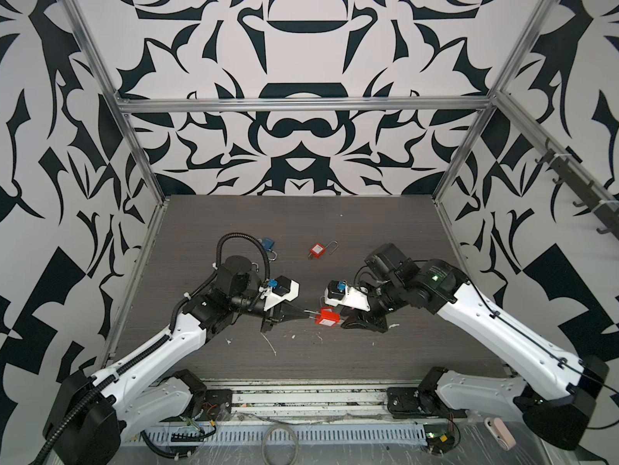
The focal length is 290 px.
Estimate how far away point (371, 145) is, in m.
1.110
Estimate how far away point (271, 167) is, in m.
1.187
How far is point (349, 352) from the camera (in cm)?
84.9
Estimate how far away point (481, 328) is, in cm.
45.0
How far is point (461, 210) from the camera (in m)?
1.138
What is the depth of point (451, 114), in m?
1.016
